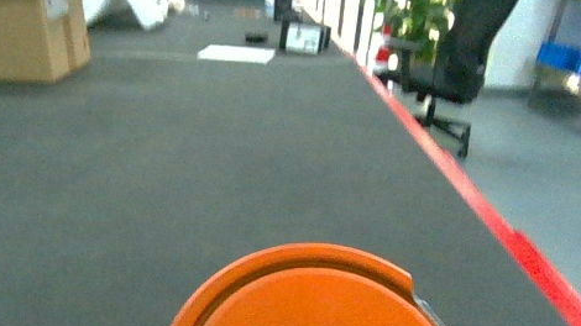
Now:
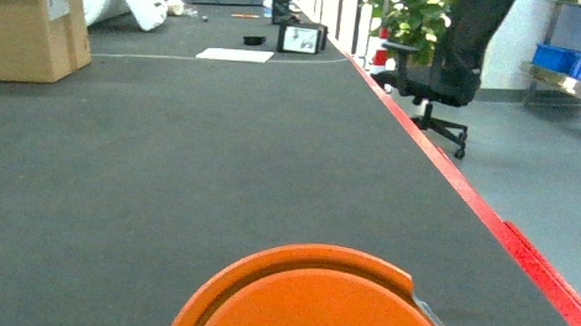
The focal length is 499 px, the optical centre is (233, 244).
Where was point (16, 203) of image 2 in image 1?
[12, 209]
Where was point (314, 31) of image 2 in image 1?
[317, 29]
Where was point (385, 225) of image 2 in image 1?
[391, 233]
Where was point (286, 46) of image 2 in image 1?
[288, 44]
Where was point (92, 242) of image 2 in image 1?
[89, 252]
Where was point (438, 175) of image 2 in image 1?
[445, 180]
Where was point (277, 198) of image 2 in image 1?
[280, 204]
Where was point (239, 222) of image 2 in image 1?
[241, 230]
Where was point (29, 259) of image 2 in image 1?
[24, 270]
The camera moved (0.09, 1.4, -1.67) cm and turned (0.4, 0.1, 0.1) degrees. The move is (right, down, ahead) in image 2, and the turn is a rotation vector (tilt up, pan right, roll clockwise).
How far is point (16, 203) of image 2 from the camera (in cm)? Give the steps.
Same point in image 1: (12, 209)
Lens distortion: small
With the camera's turn undone = (12, 209) rotated by (-0.4, -0.1, -0.1) degrees = (11, 213)
Parallax in y = 213 - 203 = 10 px
Pixels from centre = 213 - 244 = -31 px
Depth = (focal length * move down - pixels from centre * move ahead) / parallax = (499 * 1.4 - (-31) * (-1.67)) / 10 = (698.6 - 51.77) / 10 = 646.83 / 10 = 64.7 cm
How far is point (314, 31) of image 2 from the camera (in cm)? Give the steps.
Same point in image 1: (317, 29)
Lens distortion: small
With the camera's turn undone = (317, 29) rotated by (-0.4, -0.1, -0.1) degrees = (315, 33)
Parallax in y = 33 - 31 = 2 px, too small to triangulate
Depth: about 149.9 cm
